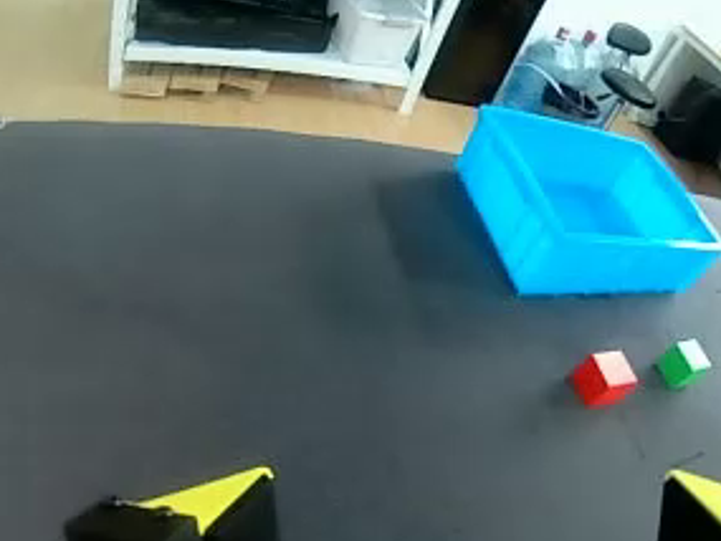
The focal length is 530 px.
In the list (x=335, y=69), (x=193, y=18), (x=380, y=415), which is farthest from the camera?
(x=335, y=69)

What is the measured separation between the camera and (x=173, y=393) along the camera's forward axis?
10.82 inches

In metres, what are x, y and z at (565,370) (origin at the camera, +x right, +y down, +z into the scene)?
(0.147, 0.073, 0.360)

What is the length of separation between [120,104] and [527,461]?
168.1cm

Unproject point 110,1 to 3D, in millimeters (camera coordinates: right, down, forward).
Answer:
(-1204, -1205, 2026)

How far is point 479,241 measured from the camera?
1.427 feet

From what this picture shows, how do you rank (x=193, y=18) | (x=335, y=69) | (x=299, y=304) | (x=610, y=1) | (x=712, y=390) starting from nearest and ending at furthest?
(x=299, y=304)
(x=712, y=390)
(x=193, y=18)
(x=335, y=69)
(x=610, y=1)

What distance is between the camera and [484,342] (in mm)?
359

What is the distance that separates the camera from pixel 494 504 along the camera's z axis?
276 mm

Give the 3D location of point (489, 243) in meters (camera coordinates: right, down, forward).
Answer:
(0.108, -0.023, 0.437)

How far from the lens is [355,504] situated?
26.1cm

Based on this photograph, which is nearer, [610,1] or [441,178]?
[441,178]

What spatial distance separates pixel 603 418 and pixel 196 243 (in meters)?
0.306

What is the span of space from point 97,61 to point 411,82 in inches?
47.09

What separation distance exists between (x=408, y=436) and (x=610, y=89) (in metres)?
2.451

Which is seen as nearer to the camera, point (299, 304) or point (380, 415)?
point (380, 415)

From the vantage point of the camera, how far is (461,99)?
2.167m

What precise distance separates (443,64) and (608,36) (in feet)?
2.761

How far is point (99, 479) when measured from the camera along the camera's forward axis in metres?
0.230

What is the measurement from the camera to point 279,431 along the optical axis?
279 millimetres

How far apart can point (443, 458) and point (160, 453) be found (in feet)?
0.519

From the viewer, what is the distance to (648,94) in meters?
2.108

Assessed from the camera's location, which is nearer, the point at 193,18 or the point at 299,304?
the point at 299,304
